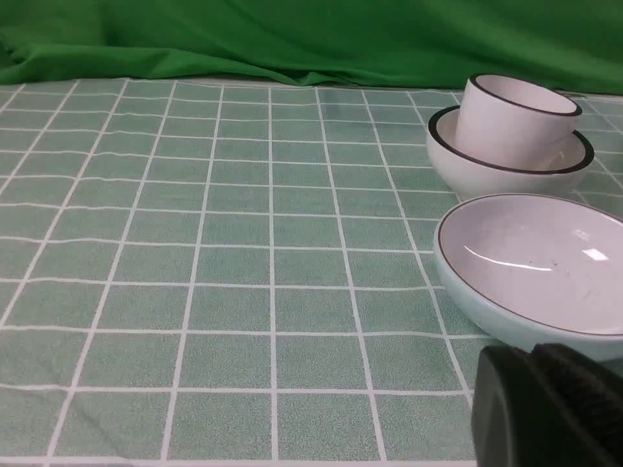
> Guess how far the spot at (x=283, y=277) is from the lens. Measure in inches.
13.5
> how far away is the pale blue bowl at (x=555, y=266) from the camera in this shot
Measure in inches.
14.9
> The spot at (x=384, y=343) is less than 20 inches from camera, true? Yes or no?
Yes.
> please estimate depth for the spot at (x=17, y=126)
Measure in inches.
18.5
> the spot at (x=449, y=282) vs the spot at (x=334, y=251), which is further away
spot at (x=334, y=251)
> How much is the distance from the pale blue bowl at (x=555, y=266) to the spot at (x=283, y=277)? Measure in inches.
6.9
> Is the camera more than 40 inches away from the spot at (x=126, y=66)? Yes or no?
No.
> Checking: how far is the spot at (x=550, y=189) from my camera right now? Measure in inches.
15.2
